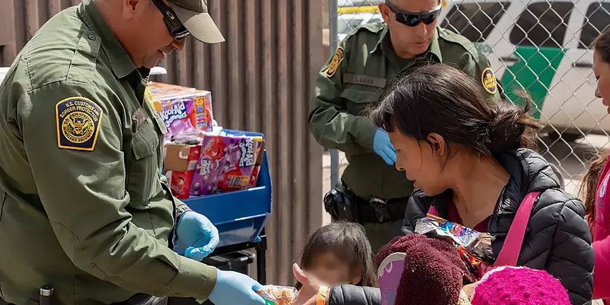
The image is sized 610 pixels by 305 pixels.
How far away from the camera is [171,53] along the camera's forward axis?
4.13 meters

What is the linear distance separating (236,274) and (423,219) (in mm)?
735

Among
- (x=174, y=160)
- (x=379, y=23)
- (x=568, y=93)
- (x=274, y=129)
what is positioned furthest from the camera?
(x=568, y=93)

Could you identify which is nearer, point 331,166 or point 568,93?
point 331,166

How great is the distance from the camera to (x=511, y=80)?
8.05 meters

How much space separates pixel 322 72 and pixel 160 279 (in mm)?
1735

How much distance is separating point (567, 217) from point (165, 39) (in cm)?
123

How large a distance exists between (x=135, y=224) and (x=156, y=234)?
9 cm

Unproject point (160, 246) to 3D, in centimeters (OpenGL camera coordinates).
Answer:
(-40, -26, -229)

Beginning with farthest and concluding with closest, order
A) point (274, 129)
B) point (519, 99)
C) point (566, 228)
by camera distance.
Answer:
point (274, 129) → point (519, 99) → point (566, 228)

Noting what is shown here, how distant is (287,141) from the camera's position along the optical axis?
4643 mm

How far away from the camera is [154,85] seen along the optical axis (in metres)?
3.59

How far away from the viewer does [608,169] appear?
2.41 metres

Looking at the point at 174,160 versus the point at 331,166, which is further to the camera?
the point at 331,166

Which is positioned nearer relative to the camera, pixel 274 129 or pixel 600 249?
pixel 600 249

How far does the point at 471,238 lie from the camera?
1.88 m

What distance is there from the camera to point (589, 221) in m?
2.65

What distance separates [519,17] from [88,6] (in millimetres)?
7427

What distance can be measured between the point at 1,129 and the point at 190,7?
610 millimetres

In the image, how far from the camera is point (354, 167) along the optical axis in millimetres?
3712

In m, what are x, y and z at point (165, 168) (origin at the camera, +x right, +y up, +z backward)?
(-0.55, -0.06, -3.21)

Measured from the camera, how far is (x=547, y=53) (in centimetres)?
853

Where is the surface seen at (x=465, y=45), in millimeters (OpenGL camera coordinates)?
(749, 497, -3719)
